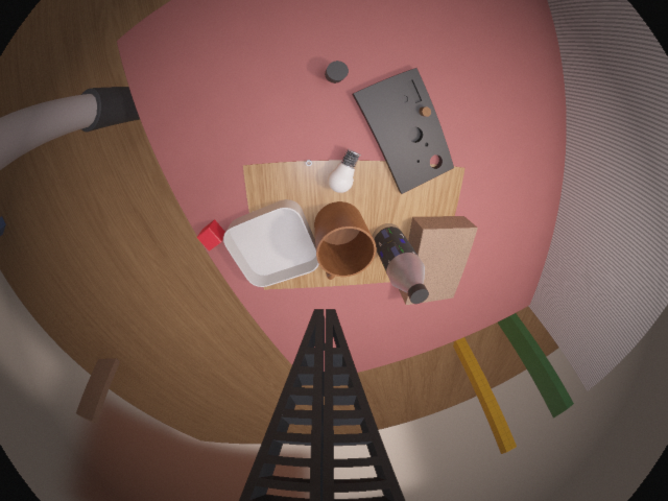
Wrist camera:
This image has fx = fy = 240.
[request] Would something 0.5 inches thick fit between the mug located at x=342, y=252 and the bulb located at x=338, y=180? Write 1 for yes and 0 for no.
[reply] 1
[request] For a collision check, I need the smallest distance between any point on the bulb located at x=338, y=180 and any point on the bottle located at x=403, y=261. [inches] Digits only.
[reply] 4.2
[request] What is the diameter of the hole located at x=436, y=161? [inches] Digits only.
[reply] 1.1
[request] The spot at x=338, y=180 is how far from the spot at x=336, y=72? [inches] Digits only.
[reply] 6.6
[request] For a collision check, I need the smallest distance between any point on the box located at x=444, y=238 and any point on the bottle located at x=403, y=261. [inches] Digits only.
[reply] 0.7
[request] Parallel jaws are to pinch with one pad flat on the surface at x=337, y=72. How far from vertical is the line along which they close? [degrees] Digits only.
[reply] 0
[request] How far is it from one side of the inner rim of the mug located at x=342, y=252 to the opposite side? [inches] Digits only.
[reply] 3.4
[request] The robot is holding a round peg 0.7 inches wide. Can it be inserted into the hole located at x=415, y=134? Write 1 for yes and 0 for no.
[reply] 1
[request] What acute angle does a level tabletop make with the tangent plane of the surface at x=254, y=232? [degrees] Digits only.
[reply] 0
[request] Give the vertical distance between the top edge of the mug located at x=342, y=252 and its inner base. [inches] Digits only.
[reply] 3.8
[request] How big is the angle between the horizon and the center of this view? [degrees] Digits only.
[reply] 56
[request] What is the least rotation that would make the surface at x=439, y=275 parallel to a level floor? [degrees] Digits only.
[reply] 0
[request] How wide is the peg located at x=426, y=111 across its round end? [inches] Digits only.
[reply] 0.6
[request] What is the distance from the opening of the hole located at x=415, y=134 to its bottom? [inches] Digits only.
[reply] 0.5
